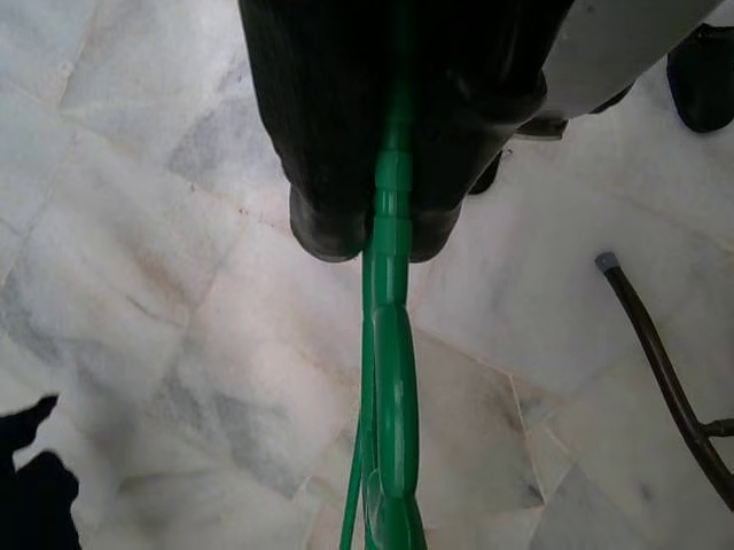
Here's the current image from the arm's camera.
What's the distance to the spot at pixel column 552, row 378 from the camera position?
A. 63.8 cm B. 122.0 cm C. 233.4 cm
A. 63.8 cm
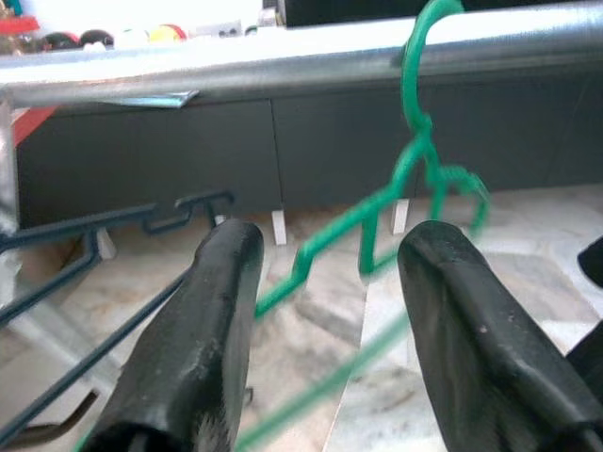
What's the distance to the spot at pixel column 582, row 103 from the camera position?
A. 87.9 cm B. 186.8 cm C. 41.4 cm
A. 87.9 cm
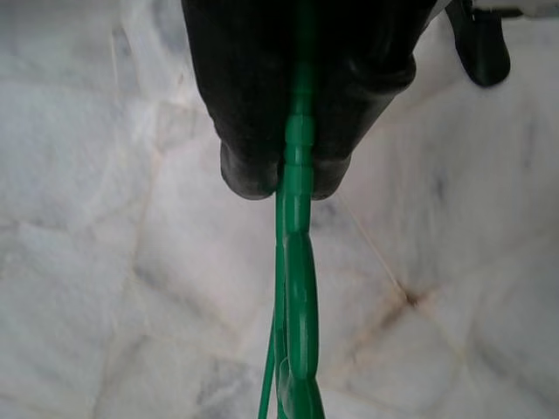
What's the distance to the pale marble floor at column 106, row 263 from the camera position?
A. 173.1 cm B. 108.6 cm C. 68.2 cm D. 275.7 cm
C. 68.2 cm
